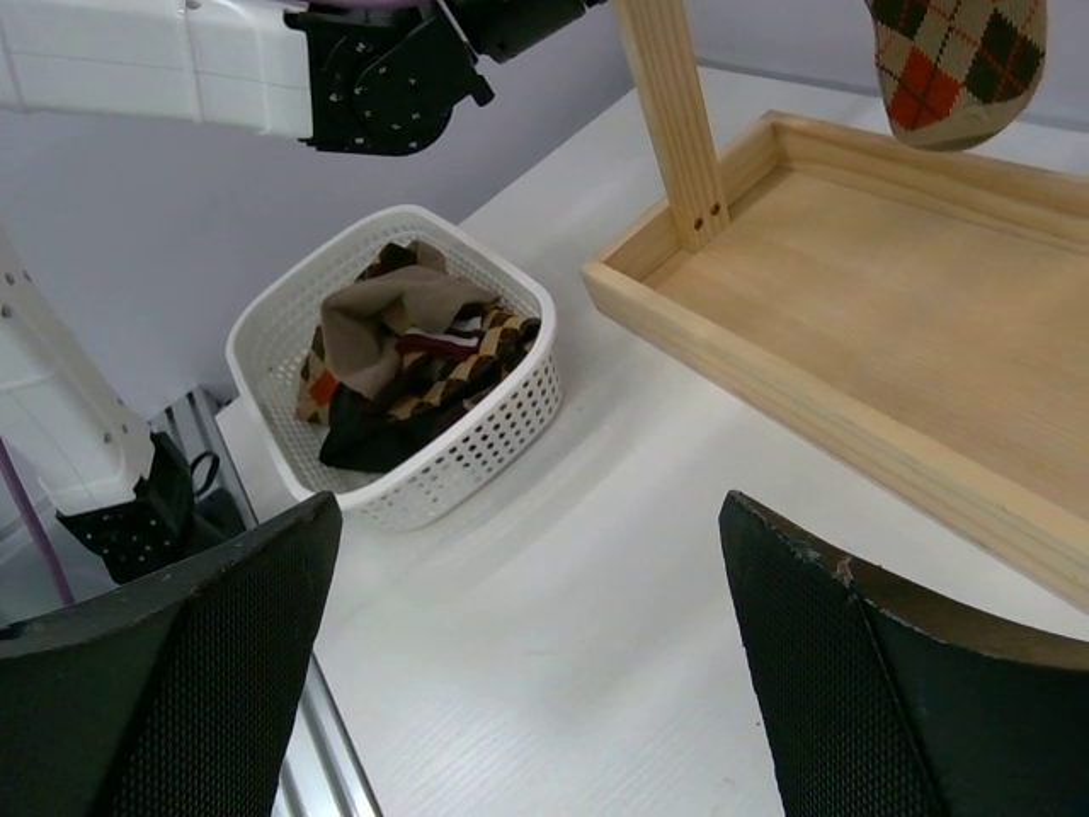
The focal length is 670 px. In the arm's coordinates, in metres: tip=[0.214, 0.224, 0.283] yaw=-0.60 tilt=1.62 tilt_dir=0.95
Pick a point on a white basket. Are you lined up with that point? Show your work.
White basket: pixel (463, 463)
Where the gripper would land if lowered straight down: (723, 793)
Offset right in the image ≈ -0.138 m
Offset up in the image ≈ 0.214 m
Image right, in the arm's axes = (cos(yaw), sin(yaw)) = (cos(-0.60), sin(-0.60)) = (0.825, -0.565)
Image up, in the arm's axes = (-sin(yaw), cos(yaw)) = (0.565, 0.825)
Move = offset right × image right + offset up × image up = -0.138 × (0.825, -0.565) + 0.214 × (0.565, 0.825) = (0.007, 0.255) m
Goal = tip + move = (0.214, 0.224) + (0.007, 0.255) = (0.221, 0.479) m
Distance to move = √(0.007² + 0.255²) = 0.255 m
Lined up (within 0.02 m)? 0.255 ≥ 0.02, so no
